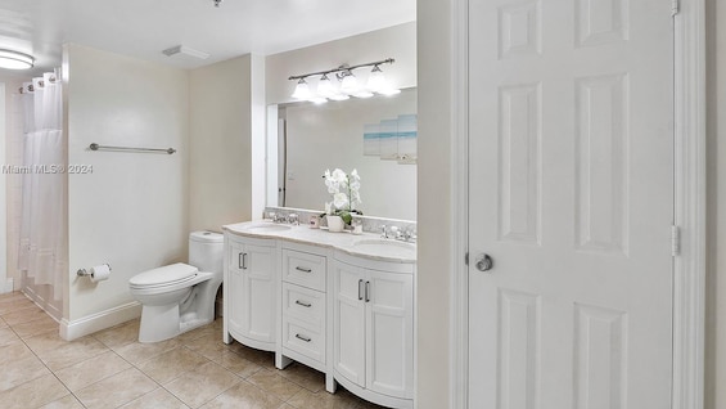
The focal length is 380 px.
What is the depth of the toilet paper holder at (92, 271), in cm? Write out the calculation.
Edge pixels: (77, 276), (111, 268)
True size: about 27.4 cm
Apparent size = sqrt((111 - 77)^2 + (276 - 268)^2) = 35 px
Depth = focal length * true size / apparent size = 380 * 27.4 / 35 = 297.5 cm
